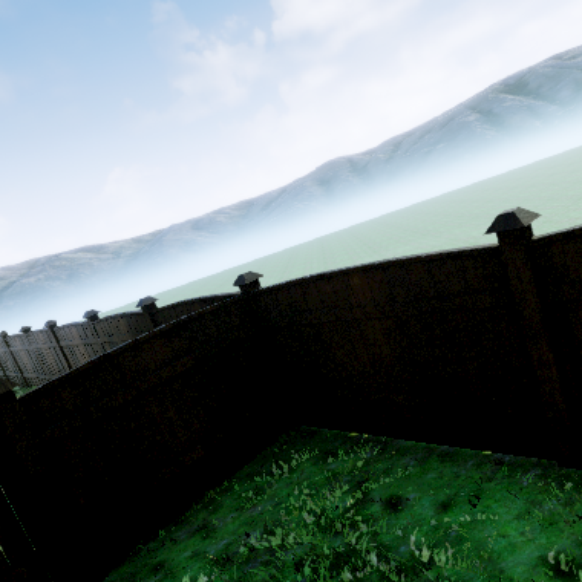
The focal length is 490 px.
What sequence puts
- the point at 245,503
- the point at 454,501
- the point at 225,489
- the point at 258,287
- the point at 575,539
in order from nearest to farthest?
the point at 575,539
the point at 454,501
the point at 245,503
the point at 225,489
the point at 258,287

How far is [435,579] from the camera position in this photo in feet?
10.9

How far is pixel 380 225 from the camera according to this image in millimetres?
37346

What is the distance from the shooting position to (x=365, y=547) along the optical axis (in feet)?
13.1

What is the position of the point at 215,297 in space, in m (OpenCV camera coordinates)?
(-1.06, 0.11, 7.17)

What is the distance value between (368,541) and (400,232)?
2583 centimetres

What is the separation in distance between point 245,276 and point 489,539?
416 centimetres

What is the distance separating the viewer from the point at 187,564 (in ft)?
15.4

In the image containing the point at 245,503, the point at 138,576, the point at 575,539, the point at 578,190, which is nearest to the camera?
the point at 575,539

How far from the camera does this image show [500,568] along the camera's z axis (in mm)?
3271

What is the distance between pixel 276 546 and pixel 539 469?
97.5 inches

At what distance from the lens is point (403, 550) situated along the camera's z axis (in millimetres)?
3793

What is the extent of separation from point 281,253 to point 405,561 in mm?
42522

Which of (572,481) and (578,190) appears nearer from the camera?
(572,481)

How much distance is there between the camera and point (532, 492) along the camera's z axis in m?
3.86

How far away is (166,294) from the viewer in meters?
45.4

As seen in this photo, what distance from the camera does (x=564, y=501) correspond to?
3.64 m

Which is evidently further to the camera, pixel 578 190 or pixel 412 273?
pixel 578 190

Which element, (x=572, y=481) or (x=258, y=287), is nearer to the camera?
(x=572, y=481)

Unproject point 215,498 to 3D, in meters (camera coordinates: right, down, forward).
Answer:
(-0.86, 2.44, 5.73)

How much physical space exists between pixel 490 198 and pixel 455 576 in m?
29.2

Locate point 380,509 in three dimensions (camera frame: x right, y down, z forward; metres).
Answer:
(0.84, 2.02, 4.40)

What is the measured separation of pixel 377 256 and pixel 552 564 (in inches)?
742
